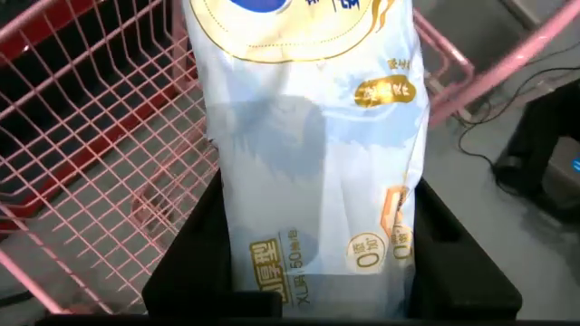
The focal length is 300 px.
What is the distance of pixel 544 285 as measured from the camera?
116.6cm

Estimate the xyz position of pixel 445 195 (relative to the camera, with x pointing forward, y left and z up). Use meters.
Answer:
(1.196, -0.651, -0.134)

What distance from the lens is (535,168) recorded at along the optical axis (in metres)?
1.078

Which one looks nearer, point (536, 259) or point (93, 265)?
point (93, 265)

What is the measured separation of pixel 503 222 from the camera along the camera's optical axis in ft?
3.948

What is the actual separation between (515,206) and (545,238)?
0.568ft

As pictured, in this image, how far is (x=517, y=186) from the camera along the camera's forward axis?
3.863 ft

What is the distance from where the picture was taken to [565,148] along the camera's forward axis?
104.8 cm

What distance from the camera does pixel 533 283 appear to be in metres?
1.162

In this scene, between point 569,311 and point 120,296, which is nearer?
point 120,296

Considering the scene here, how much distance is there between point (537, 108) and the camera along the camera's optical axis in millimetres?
1298

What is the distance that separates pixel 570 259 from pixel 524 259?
210 mm

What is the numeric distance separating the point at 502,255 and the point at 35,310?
153.8 cm

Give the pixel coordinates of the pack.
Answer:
[313,154]

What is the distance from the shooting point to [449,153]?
1.247 m

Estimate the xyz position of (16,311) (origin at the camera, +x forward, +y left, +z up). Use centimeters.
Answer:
(74.0, 65.5, -36.7)

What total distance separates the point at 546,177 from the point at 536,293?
0.475 meters
